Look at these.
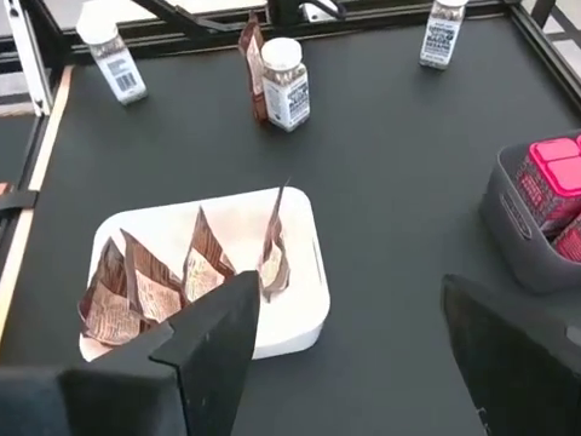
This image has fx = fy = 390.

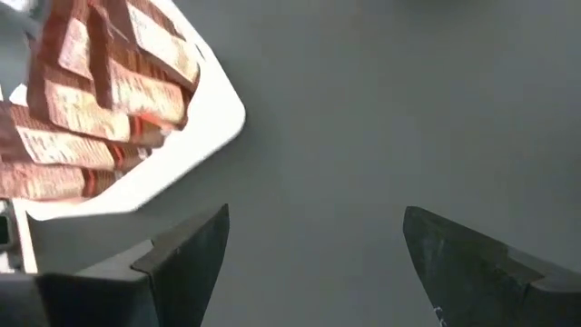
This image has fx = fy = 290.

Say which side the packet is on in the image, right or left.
Left
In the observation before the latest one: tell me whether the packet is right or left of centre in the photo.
Left
